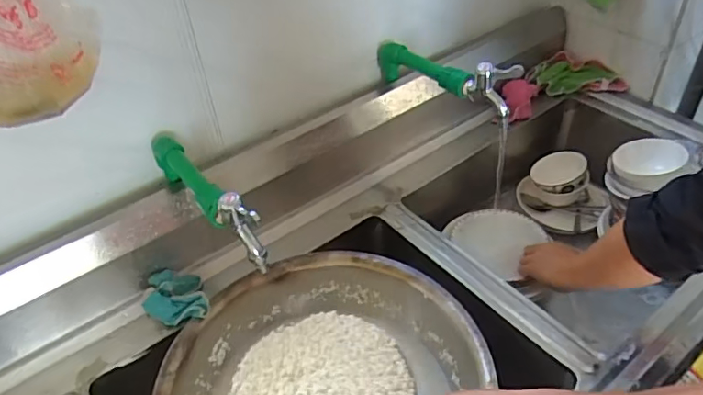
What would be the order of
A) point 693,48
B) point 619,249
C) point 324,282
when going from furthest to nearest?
point 693,48, point 324,282, point 619,249

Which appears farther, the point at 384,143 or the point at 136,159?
the point at 384,143

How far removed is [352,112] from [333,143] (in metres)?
0.060

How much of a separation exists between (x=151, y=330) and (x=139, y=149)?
0.250 metres

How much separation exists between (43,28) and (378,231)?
0.532 m

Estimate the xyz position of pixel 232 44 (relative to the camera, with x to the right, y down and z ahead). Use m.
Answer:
(-0.163, -0.210, 0.739)

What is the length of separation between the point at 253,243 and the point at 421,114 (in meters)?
0.480

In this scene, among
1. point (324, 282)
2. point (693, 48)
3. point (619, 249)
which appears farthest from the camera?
point (693, 48)

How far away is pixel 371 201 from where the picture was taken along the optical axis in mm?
928

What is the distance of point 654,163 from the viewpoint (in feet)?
3.038

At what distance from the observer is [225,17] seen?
0.709 metres

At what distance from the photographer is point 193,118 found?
76.5 cm

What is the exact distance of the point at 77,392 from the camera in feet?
2.219

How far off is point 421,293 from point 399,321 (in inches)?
2.36

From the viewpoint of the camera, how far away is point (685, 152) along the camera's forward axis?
0.921m

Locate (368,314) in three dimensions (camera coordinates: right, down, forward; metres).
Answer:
(0.026, 0.180, 0.830)

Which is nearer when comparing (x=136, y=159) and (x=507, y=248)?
(x=136, y=159)

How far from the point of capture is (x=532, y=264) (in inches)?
35.00

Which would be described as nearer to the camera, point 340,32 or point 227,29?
point 227,29

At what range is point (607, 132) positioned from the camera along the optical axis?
110.5 cm

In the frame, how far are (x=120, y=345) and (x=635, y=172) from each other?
859 millimetres

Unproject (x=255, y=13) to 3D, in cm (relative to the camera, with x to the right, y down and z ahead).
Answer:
(-13.2, -25.2, 73.9)

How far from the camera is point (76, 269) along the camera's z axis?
0.689 meters
